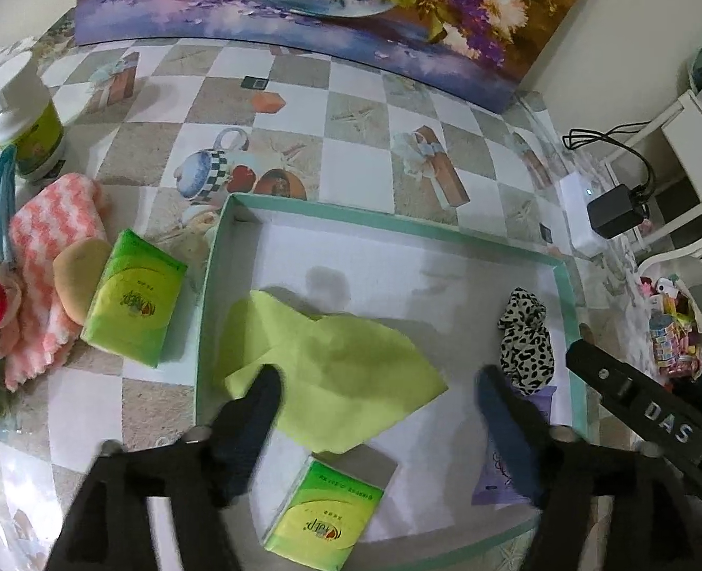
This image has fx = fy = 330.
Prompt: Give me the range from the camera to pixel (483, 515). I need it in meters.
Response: 0.19

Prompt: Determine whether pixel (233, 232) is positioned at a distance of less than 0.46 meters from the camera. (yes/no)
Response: yes

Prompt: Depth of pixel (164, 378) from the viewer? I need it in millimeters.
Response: 167

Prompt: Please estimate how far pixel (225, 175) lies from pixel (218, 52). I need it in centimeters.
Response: 18

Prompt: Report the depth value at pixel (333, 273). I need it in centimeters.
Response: 22

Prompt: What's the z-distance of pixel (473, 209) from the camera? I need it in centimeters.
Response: 29

